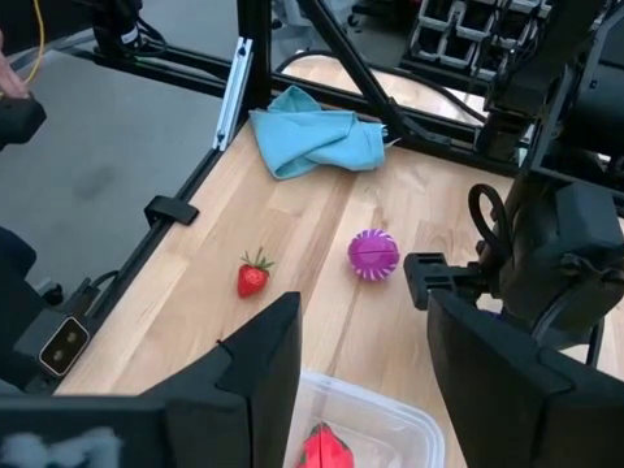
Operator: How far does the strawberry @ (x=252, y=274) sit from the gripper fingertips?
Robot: 0.336 m
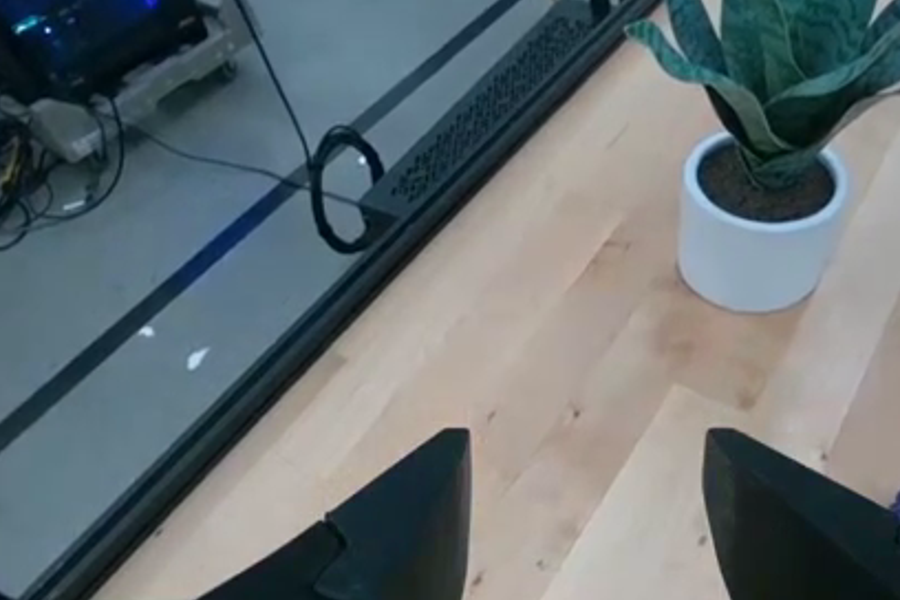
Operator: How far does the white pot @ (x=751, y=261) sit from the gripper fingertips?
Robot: 0.338 m
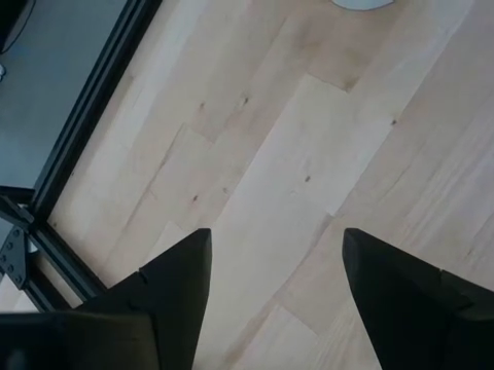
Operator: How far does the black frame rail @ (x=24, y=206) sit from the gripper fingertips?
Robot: 0.439 m
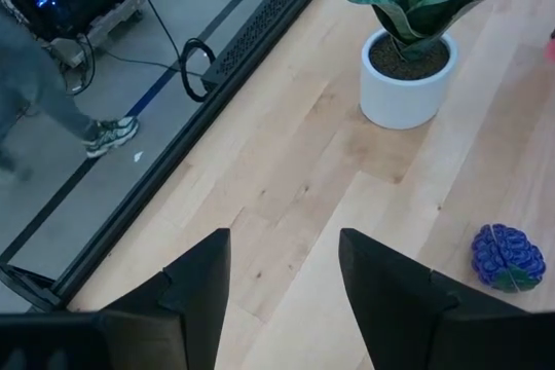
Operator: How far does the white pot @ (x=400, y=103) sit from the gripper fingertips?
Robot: 0.304 m
